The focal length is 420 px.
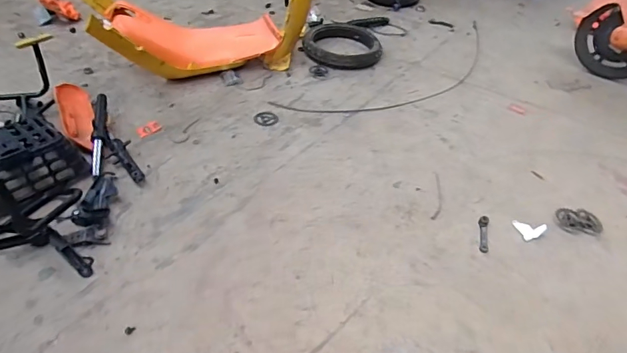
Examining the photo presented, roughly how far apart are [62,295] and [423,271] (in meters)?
0.860

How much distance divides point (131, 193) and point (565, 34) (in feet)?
7.629

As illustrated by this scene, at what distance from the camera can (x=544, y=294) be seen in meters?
1.079

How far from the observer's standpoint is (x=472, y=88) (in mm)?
1815

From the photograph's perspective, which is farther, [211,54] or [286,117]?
[211,54]

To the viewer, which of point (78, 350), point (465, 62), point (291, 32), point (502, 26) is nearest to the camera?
point (78, 350)

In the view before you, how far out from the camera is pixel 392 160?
141.6 centimetres

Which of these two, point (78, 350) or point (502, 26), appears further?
point (502, 26)

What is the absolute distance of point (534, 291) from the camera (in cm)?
108.3

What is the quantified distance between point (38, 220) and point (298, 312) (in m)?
0.677

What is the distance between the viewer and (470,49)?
81.29 inches

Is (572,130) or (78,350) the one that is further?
(572,130)

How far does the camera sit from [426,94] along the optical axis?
174.2 centimetres

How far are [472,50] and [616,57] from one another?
24.79 inches

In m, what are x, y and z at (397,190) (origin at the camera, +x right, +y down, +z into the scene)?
(0.265, 0.043, 1.314)

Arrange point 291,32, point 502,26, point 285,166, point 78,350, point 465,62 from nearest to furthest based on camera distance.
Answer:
point 78,350, point 285,166, point 291,32, point 465,62, point 502,26

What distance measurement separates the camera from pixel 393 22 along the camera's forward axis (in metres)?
2.177

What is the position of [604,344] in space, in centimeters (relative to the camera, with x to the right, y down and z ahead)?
(69.4, 39.8, 98.6)

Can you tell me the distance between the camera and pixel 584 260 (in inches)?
45.79

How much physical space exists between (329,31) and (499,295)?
142.7 centimetres

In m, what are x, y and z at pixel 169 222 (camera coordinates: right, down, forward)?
(-0.400, 0.128, 1.207)

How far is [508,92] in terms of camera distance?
5.954ft

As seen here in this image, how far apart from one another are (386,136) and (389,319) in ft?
2.291
